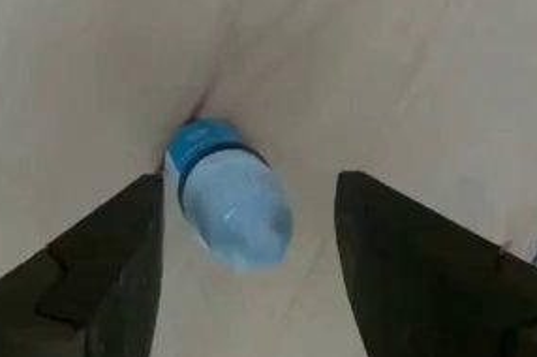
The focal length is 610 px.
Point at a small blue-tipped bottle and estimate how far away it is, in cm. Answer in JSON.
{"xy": [222, 177], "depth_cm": 10.1}
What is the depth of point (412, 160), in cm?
14.2
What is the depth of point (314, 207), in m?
0.140
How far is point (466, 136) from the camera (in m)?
0.142
